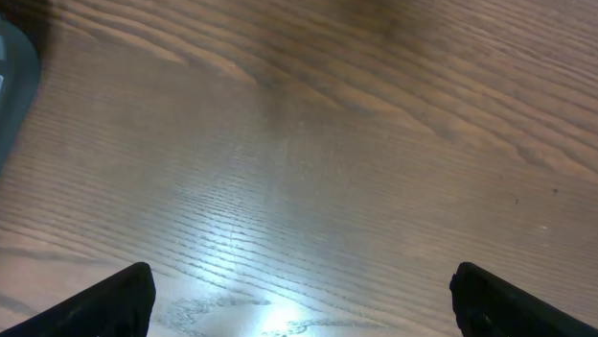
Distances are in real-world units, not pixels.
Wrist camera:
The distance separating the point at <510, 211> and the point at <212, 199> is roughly 272 millimeters.
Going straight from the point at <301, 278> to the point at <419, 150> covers 155 millimeters.
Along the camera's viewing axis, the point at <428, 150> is 275 millimeters out.
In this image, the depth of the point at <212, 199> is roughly 266 millimeters.
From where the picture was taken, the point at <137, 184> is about 260 millimeters away.
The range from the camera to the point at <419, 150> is 275 millimeters.
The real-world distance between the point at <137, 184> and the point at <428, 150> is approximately 253 millimeters.
